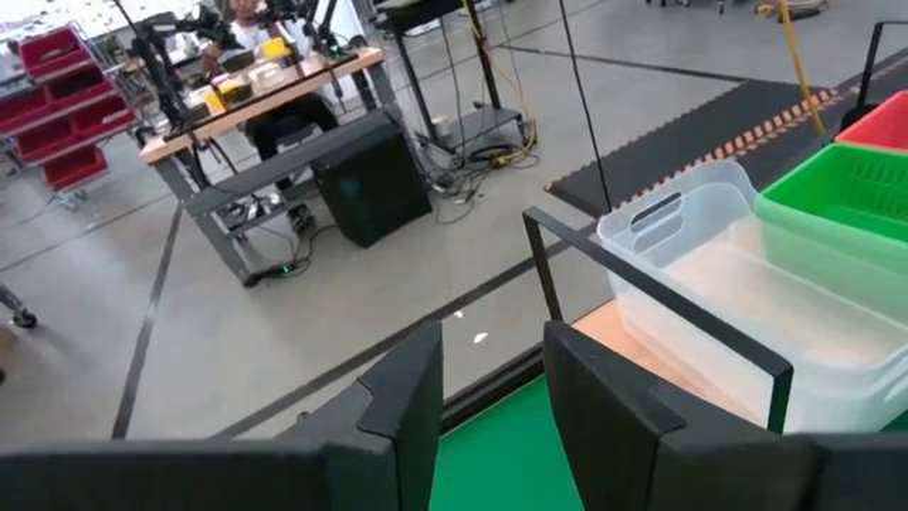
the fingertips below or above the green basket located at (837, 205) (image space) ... below
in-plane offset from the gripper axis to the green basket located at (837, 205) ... 33 cm right, then 4 cm down
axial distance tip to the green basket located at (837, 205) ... 30 cm
